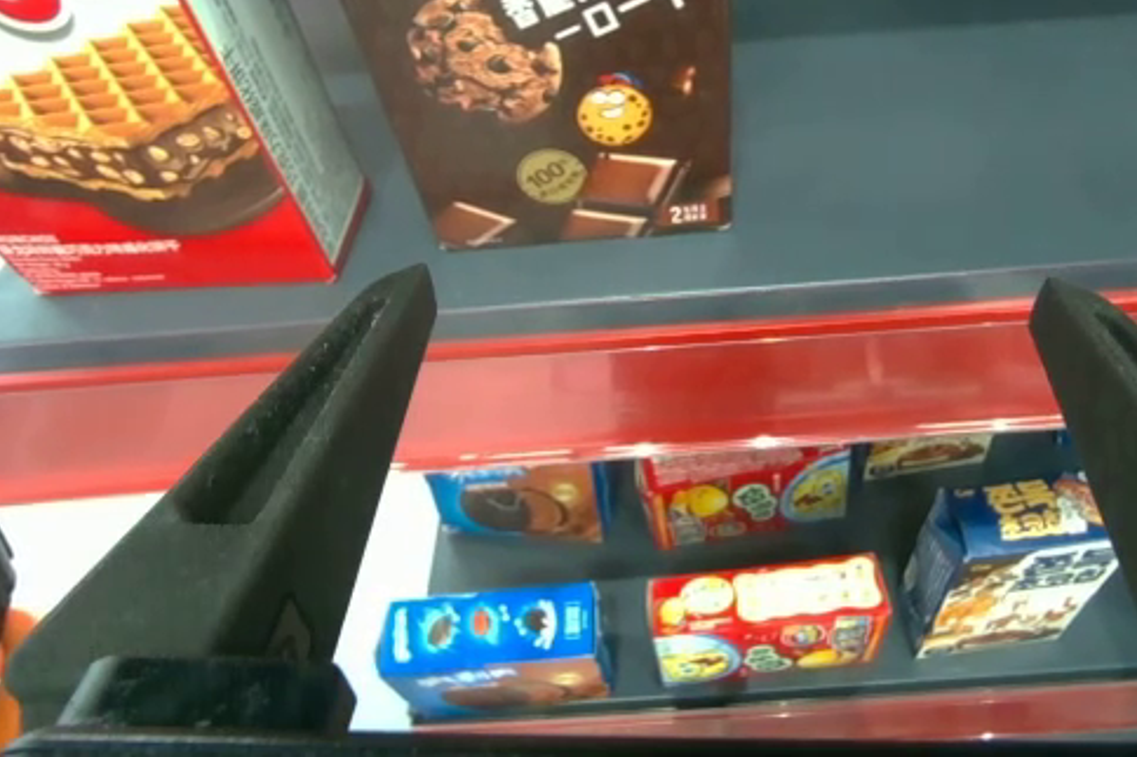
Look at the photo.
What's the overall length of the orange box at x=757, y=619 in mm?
140
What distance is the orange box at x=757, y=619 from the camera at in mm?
448
